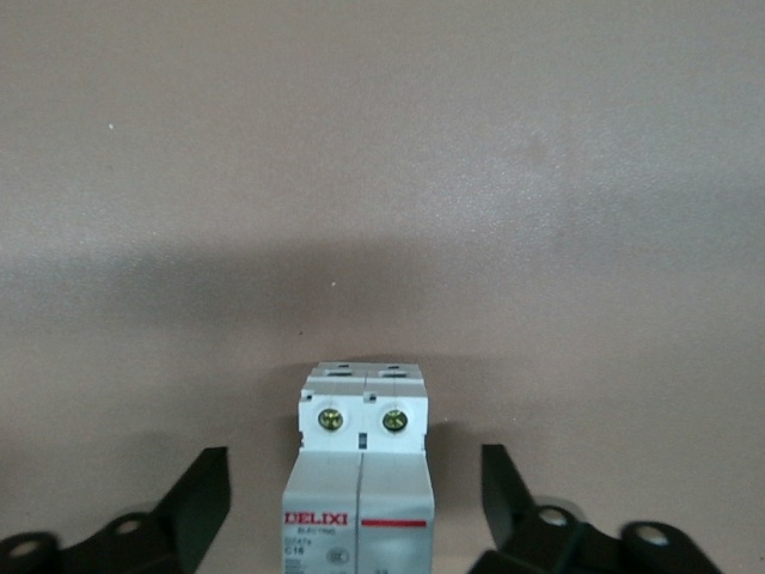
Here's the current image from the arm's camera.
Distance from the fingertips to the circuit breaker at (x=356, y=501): 0.05 metres.
